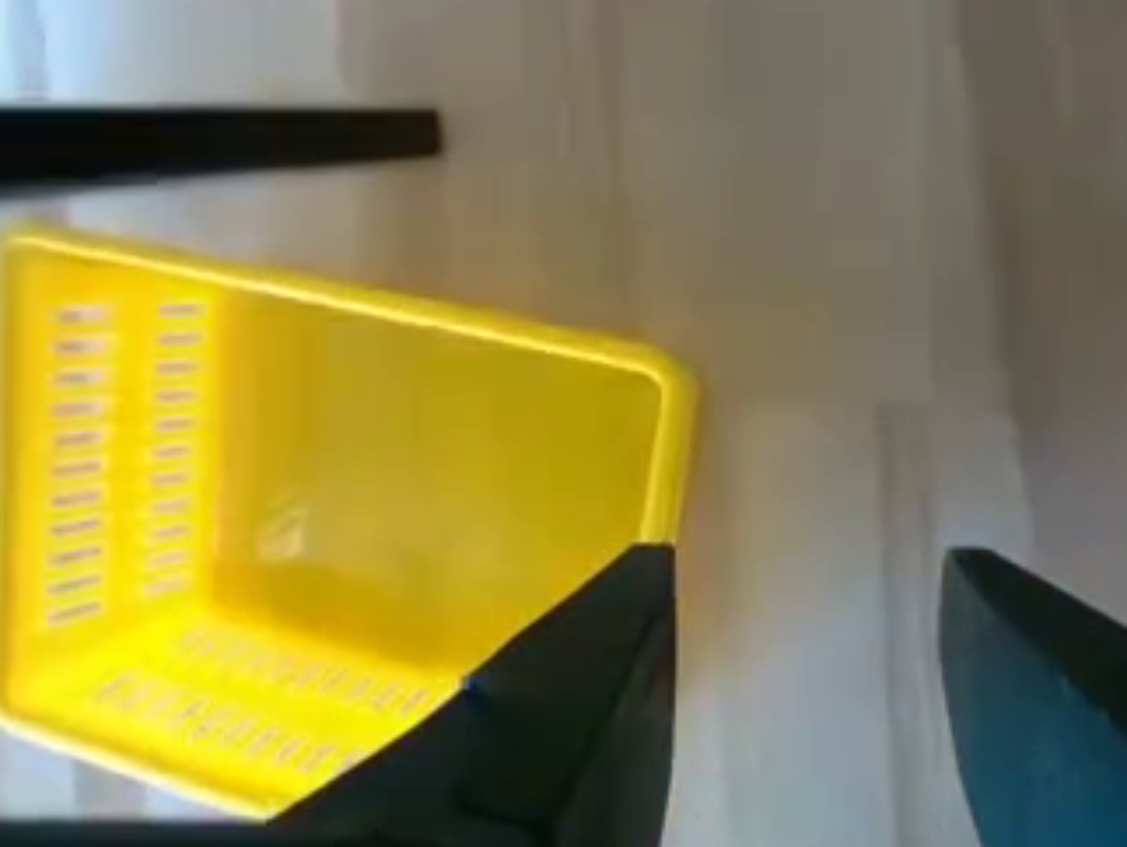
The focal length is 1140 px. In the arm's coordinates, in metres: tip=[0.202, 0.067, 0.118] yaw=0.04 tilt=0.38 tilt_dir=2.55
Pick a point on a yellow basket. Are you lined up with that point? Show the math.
Yellow basket: pixel (323, 470)
Spot straight below the gripper: (973, 418)
Gap right in the image: about -0.157 m
Gap up in the image: about -0.019 m
Image right, in the arm's axes = (cos(yaw), sin(yaw)) = (cos(0.04), sin(0.04)) = (0.999, 0.040)
Image up, in the arm's axes = (-sin(yaw), cos(yaw)) = (-0.040, 0.999)
Move = gap right * image right + gap up * image up = -0.157 * (0.999, 0.040) + (-0.019) * (-0.040, 0.999) = (-0.156, -0.025) m
Goal = tip + move = (0.202, 0.067) + (-0.156, -0.025) = (0.046, 0.042) m
Distance to move = sqrt((-0.156)^2 + (-0.025)^2) = 0.158 m
Lined up (within 0.02 m)? 0.158 >= 0.02, so no
